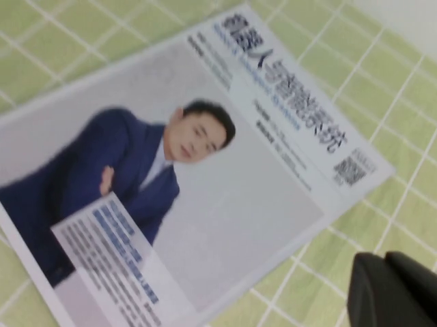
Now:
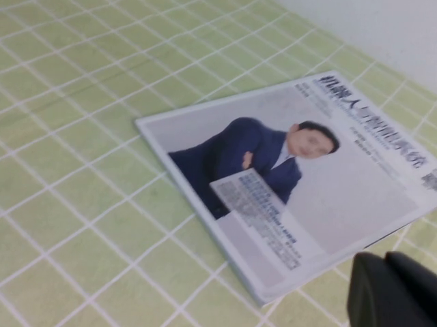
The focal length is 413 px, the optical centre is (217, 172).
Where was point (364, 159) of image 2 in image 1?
[266, 151]
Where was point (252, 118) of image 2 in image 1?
[120, 107]
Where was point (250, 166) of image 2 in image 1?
[109, 190]
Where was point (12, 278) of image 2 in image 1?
out of view
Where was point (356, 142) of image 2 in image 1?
[257, 124]
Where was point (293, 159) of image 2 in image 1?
[170, 167]
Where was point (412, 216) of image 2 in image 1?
[315, 228]
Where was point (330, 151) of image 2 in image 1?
[222, 145]
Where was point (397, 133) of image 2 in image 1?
[314, 100]
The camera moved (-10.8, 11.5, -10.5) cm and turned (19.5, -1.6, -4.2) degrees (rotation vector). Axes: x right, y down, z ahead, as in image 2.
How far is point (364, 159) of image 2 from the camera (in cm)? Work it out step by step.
Same point in image 1: (266, 151)
Lens distortion: small
With the camera's turn undone = (266, 151) rotated by (-19.5, 1.6, 4.2) degrees = (276, 299)
Disparity in y = 299 − 159 = 140 px
Pixels from centre = 299 − 172 = 127 px
Depth = (focal length × move down − pixels from centre × move ahead) / disparity = (413 × 11.5 − 127 × (-10.5)) / 140 = (4749.5 − (-1333.5)) / 140 = 6083 / 140 = 43.5 cm
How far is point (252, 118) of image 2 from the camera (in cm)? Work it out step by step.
Same point in image 1: (120, 107)
Lens distortion: small
With the camera's turn undone = (120, 107) rotated by (-19.5, 1.6, 4.2) degrees = (132, 242)
Disparity in y = 242 − 118 = 124 px
Pixels from centre = 242 − 172 = 70 px
Depth = (focal length × move down − pixels from centre × move ahead) / disparity = (413 × 11.5 − 70 × (-10.5)) / 124 = (4749.5 − (-735)) / 124 = 5484.5 / 124 = 44.2 cm
